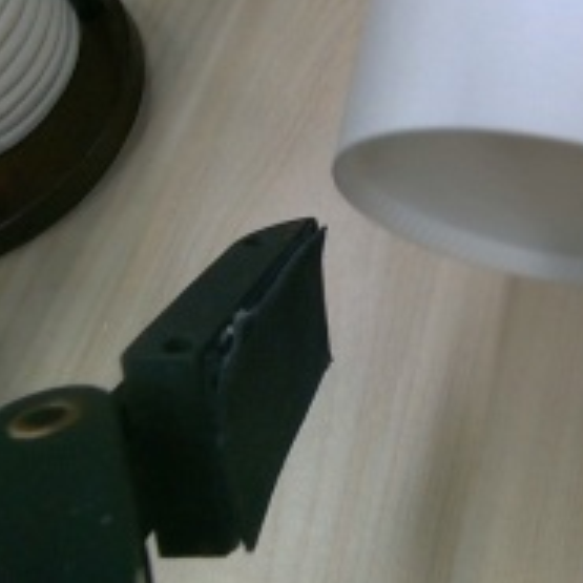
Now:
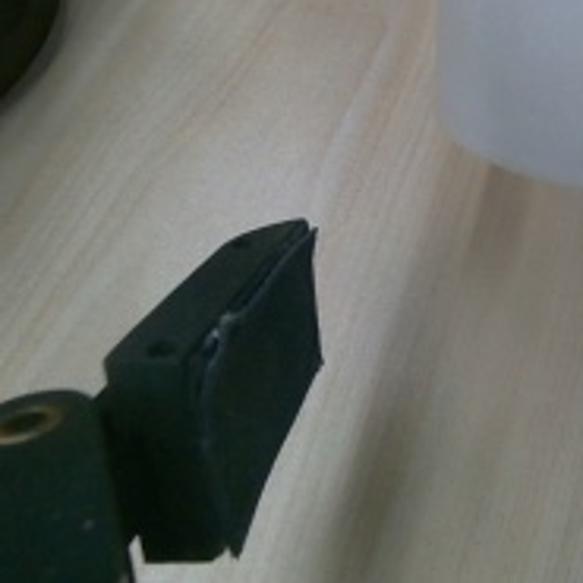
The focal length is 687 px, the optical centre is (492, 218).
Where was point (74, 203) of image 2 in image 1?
[178, 252]
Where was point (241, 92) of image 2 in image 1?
[305, 140]
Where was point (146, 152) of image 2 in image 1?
[232, 202]
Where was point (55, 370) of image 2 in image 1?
hidden
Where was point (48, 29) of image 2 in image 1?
[138, 104]
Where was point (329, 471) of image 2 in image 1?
[416, 462]
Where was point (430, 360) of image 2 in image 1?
[492, 360]
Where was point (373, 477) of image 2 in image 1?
[454, 464]
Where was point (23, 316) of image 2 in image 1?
hidden
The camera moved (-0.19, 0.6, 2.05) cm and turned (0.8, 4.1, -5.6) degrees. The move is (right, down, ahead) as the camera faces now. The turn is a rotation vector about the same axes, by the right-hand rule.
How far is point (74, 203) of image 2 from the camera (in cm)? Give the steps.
Same point in image 1: (178, 252)
Lens distortion: small
Without the rotation = (178, 252) rotated by (-0.8, -4.1, 5.6) degrees = (114, 229)
Shift in x = 114 − 74 = 40 px
Pixels from centre = 114 − 492 = -378 px
Depth = (focal length × move right − pixels from centre × move ahead) ÷ shift = (687 × (-0.19) − (-378) × 2.05) ÷ 40 = (-130.53 − (-774.9)) ÷ 40 = 644.37 ÷ 40 = 16.1 cm
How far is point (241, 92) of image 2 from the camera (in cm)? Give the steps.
Same point in image 1: (305, 140)
Lens distortion: small
Without the rotation = (305, 140) rotated by (-0.8, -4.1, 5.6) degrees = (260, 127)
Shift in y = 127 − 92 = 35 px
Pixels from centre = 127 − 218 = -91 px
Depth = (focal length × move down − pixels from centre × move ahead) ÷ shift = (687 × 0.6 − (-91) × 2.05) ÷ 35 = (412.2 − (-186.55)) ÷ 35 = 598.75 ÷ 35 = 17.1 cm
